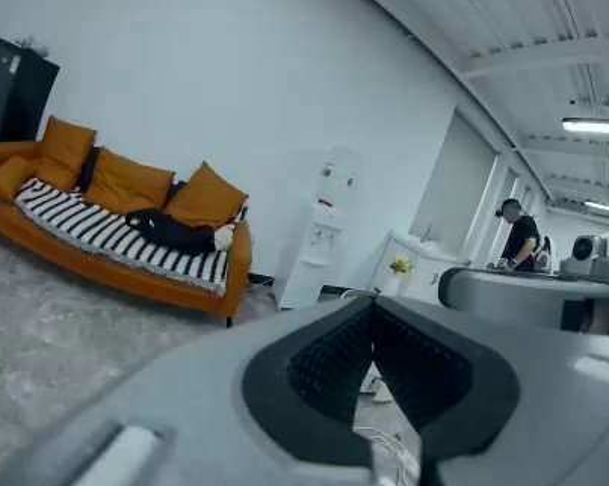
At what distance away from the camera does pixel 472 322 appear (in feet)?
0.247

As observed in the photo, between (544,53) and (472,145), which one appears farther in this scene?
(472,145)

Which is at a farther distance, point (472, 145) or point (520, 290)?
point (472, 145)

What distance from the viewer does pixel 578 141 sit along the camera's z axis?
148.8 centimetres

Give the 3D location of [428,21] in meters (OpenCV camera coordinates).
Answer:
(1.039, -2.039, 1.255)

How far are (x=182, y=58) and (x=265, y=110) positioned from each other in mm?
714

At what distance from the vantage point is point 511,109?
1833mm

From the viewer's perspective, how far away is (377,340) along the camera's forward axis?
10.8 centimetres

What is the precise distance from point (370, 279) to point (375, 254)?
312 millimetres

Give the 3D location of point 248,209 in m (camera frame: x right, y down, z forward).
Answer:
(-0.434, -0.250, 1.792)

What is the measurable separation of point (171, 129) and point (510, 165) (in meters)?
4.615

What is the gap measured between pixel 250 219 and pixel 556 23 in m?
2.925

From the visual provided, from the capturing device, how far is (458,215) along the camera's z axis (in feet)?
9.226

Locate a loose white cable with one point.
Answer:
(395, 444)

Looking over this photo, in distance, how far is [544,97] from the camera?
4.126 ft

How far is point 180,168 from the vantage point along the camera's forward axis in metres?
1.549

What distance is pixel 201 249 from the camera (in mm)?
1321

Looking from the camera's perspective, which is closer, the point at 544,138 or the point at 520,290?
the point at 520,290
